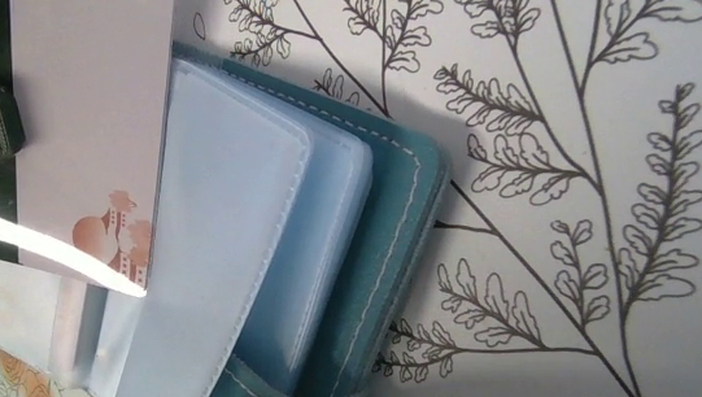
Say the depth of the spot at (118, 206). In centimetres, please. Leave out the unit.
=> 12.5
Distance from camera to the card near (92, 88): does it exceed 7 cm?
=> yes
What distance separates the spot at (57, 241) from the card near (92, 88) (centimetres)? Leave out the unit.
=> 4.0
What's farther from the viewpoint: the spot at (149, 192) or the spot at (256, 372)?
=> spot at (149, 192)
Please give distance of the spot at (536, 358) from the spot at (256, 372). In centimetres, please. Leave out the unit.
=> 4.4
